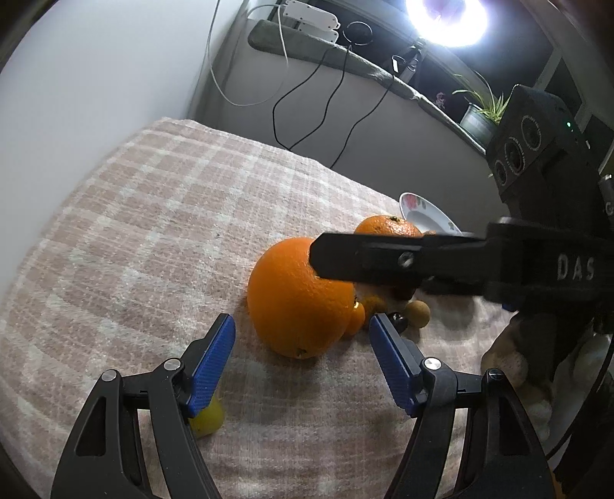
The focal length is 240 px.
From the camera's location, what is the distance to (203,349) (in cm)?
8.3

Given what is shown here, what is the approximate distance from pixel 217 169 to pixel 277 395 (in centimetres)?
21.9

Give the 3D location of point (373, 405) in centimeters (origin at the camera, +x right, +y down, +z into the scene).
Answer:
(5.1, 10.8, 14.1)

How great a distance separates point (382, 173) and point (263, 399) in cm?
65.1

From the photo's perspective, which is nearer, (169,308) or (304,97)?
(169,308)

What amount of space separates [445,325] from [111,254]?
330 millimetres

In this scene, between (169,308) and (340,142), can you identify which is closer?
(169,308)

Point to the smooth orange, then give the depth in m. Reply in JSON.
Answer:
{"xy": [297, 297], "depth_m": 0.115}

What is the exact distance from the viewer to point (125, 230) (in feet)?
0.47

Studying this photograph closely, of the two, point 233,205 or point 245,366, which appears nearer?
point 245,366

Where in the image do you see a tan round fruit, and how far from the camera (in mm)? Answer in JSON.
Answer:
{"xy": [418, 313], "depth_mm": 197}

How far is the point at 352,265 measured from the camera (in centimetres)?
8.7

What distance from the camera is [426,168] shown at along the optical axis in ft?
1.97

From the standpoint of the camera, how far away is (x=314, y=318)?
0.378ft

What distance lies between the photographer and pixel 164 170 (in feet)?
0.65

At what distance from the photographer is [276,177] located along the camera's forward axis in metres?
0.27

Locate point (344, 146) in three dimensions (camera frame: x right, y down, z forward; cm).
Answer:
(10.9, -28.7, 56.9)

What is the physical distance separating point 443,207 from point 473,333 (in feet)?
1.94

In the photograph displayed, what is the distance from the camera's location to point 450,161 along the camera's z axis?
57.2 centimetres
